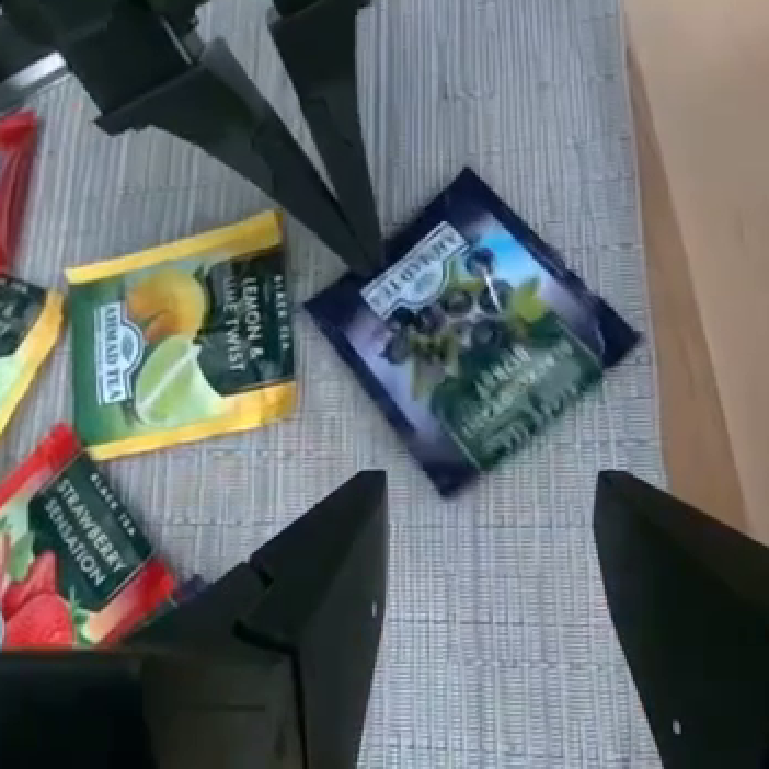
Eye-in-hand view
* **the dark blackcurrant sachet near 478,338 span across (centimetres):** 7
* **measured depth of the strawberry sachet near 44,579 (centimetres):** 21
* **depth reading for the yellow lemon-lime sachet near 176,307 (centimetres):** 22
